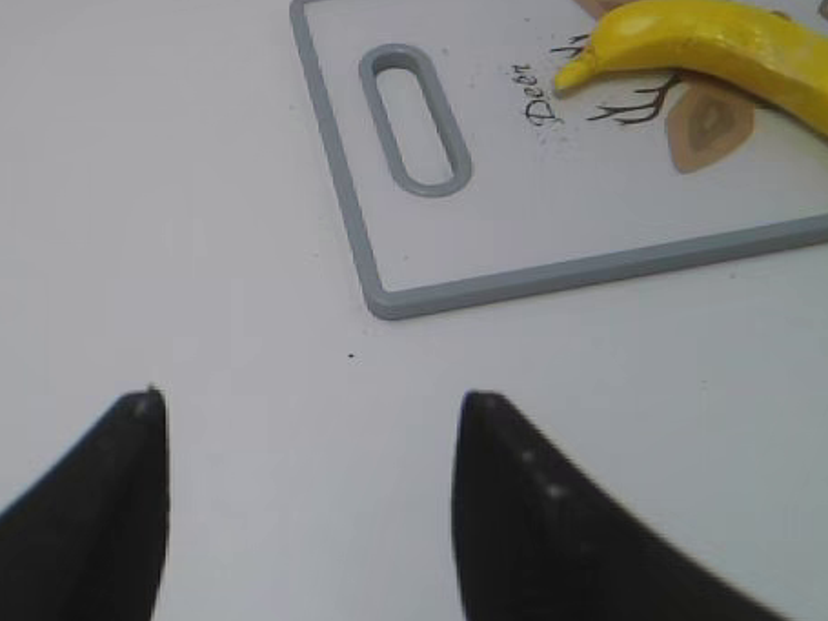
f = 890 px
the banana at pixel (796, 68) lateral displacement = right 9 inches
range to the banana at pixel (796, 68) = 17 inches
